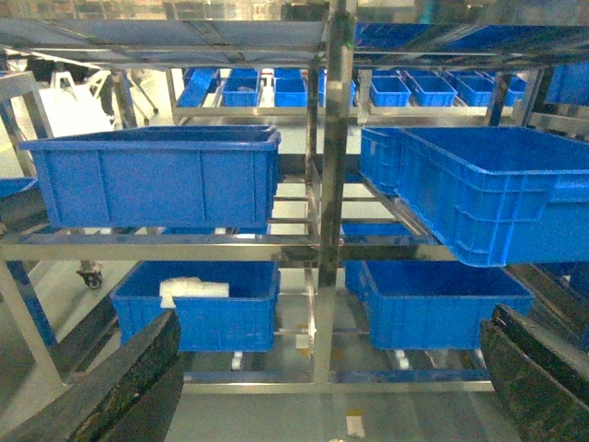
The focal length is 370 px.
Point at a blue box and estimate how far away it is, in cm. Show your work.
Pixel: (236, 322)
Endpoints: (114, 306), (274, 306)
Size in the image = 274 - 114 = 160 px
Actual size: about 41.3 cm
Depth = focal length * actual size / size in the image = 370 * 41.3 / 160 = 95.5 cm
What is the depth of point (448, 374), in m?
0.956
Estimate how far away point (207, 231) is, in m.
0.842
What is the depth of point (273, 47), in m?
0.778
